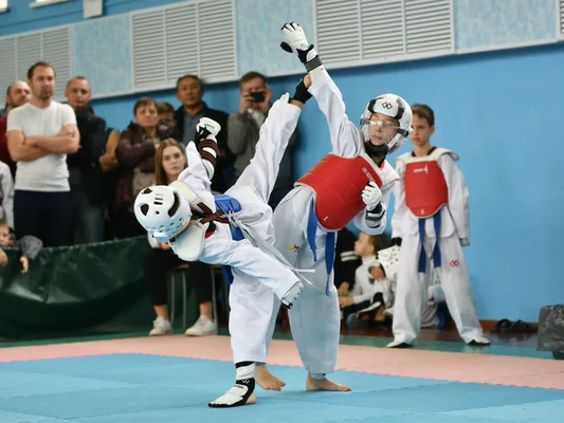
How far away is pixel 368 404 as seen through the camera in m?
8.05

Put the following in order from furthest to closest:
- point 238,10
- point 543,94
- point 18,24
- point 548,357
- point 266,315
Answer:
point 18,24
point 238,10
point 543,94
point 548,357
point 266,315

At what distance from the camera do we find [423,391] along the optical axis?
28.4 feet

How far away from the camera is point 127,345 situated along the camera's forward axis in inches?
539

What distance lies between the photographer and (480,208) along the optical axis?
14.5m

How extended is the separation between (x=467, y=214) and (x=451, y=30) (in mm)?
2479

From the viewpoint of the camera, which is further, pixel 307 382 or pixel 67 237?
pixel 67 237

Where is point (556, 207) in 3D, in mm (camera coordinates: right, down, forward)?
(2256, -30, 13666)

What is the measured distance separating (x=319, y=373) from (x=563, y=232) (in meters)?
5.25

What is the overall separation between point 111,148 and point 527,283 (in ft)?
14.6

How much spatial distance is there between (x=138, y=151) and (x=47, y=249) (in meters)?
1.43

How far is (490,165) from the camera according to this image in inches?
565

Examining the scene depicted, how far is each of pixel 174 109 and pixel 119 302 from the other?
2716mm

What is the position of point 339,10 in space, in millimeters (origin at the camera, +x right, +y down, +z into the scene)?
(550, -1940, 15989)

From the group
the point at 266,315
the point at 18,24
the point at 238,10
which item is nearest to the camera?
the point at 266,315

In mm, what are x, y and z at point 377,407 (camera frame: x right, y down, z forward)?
(451, 930, 7869)

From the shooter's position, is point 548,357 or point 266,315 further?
point 548,357

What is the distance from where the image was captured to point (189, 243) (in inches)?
311

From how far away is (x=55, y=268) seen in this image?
14.8 m

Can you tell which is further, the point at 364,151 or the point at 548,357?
the point at 548,357

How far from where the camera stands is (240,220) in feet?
27.3

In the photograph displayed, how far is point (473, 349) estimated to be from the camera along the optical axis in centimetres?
1196

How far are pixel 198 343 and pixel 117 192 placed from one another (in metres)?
2.69
